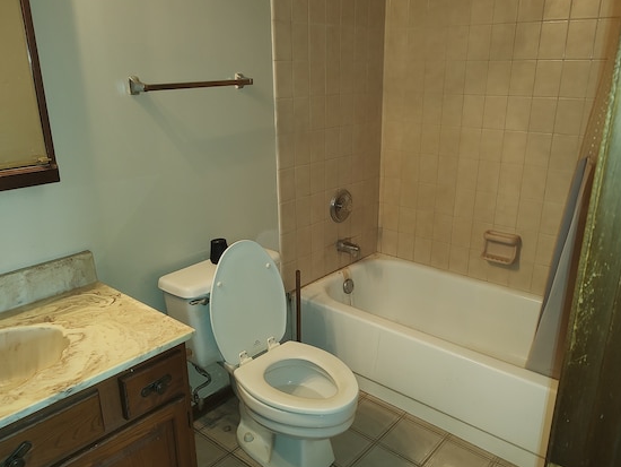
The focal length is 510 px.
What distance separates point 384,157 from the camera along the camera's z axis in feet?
9.57

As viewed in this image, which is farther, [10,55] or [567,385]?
[10,55]

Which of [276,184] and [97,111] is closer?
[97,111]

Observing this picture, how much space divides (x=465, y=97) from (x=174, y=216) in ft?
5.05

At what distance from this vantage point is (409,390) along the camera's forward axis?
2.29 metres

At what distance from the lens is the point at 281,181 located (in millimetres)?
2365

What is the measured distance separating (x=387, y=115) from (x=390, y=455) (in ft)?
5.75

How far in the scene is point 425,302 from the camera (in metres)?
2.87

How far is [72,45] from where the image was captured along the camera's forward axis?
5.22 feet

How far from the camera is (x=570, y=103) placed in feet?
7.26

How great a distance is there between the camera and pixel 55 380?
3.98 ft

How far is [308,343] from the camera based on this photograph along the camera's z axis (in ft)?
8.66

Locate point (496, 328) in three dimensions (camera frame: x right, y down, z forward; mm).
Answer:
(983, 502, 2642)

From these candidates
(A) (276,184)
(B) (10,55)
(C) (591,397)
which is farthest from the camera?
(A) (276,184)

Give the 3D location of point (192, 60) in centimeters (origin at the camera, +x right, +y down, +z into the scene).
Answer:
(-44, -64, 190)

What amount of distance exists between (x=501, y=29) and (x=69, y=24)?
5.96 feet

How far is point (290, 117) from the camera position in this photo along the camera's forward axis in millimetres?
2327

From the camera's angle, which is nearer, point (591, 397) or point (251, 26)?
point (591, 397)

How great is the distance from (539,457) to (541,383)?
32 cm

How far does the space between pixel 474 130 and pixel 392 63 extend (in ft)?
1.95

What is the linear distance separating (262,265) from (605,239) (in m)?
1.68

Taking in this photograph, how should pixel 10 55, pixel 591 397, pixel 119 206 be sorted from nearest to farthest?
pixel 591 397
pixel 10 55
pixel 119 206

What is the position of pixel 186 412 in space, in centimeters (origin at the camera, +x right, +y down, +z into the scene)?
(-37, 53, 151)
